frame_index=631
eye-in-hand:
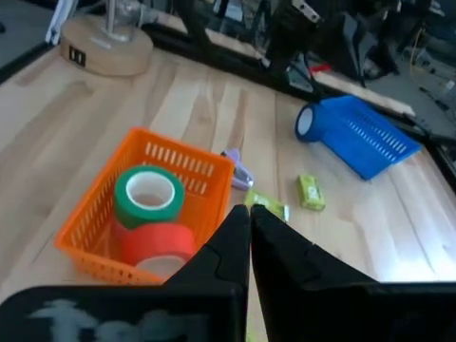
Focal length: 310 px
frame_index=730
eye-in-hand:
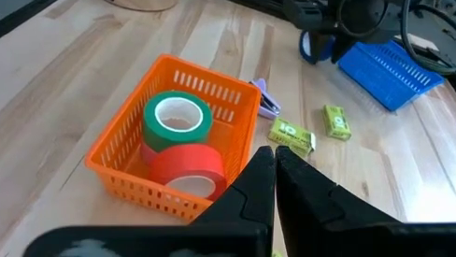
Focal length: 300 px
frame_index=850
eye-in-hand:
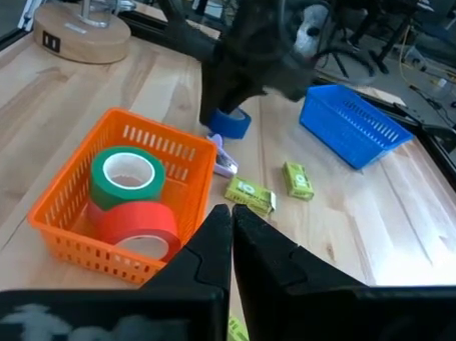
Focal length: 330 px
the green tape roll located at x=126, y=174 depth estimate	270 mm
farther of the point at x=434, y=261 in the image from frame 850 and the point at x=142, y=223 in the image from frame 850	the point at x=434, y=261 in the image from frame 850
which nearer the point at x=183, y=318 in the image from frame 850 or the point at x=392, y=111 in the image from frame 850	the point at x=183, y=318 in the image from frame 850
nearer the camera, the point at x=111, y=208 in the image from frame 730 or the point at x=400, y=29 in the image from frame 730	the point at x=111, y=208 in the image from frame 730
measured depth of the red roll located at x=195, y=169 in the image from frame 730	228 mm
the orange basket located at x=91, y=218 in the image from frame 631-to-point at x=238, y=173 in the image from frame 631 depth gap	129 mm
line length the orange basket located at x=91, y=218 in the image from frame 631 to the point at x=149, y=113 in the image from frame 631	212 mm
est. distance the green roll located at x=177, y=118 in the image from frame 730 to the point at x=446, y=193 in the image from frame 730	354 mm
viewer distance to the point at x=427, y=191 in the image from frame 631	529 mm
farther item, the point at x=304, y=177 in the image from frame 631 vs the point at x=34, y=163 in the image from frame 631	the point at x=304, y=177 in the image from frame 631
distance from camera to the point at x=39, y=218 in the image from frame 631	275 mm
